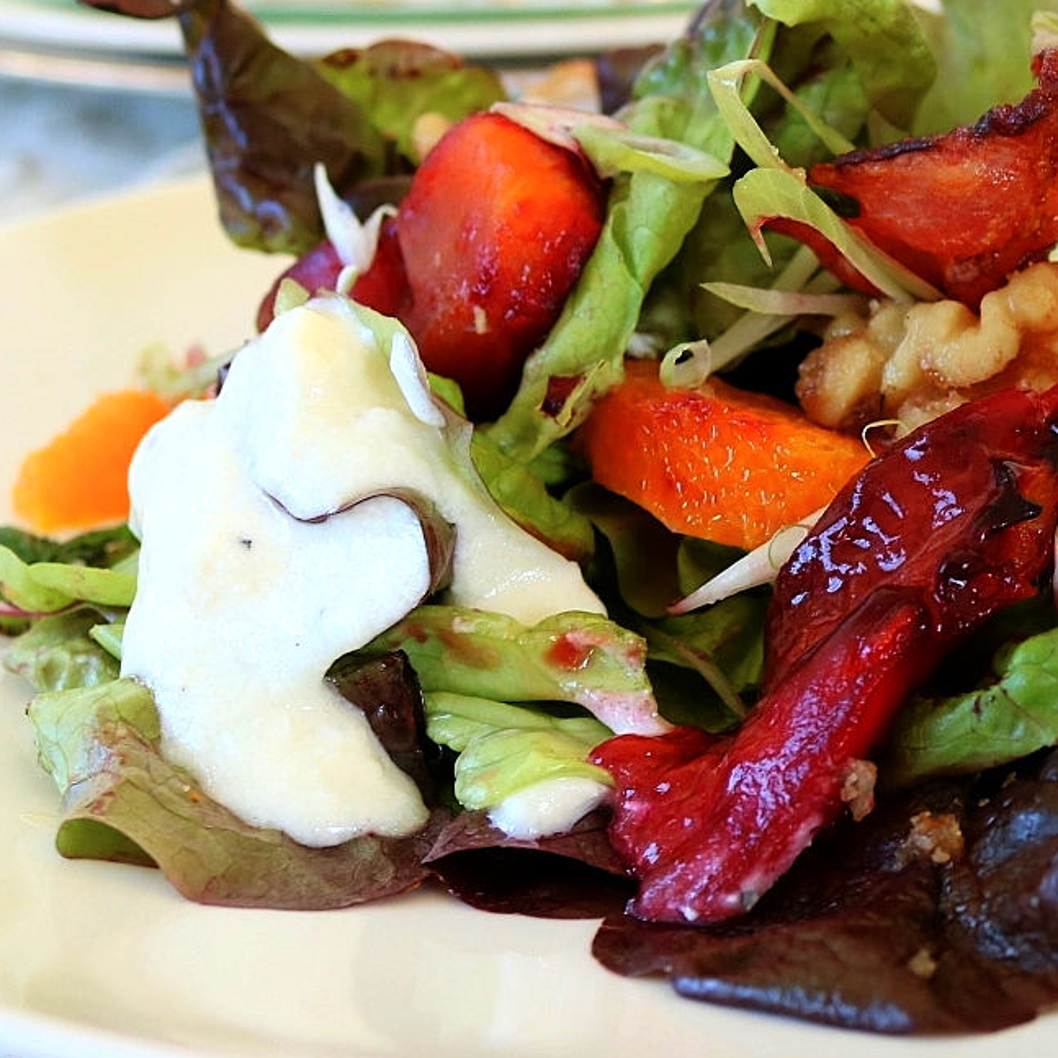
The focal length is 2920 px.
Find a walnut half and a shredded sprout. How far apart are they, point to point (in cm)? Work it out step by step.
Walnut half: pixel (952, 350), depth ≈ 31.7 cm
Shredded sprout: pixel (751, 566), depth ≈ 31.5 cm
Gap across the image ≈ 3.2 cm
Depth gap = 31.7 - 31.5 = 0.2 cm
Distance = √(gap across the image² + depth gap²) = √(3.2² + 0.2²) = 3.2 cm
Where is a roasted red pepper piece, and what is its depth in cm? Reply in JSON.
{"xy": [854, 648], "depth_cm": 28.7}
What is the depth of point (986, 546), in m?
0.291
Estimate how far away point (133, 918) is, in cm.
27.5
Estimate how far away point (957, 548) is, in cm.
29.0
